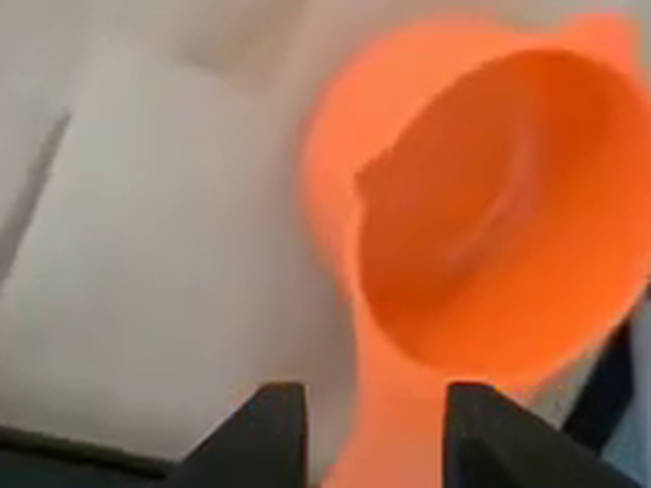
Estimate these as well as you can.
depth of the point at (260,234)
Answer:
11.3 inches.
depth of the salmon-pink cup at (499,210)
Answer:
12.1 inches.
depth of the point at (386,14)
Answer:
10.9 inches.
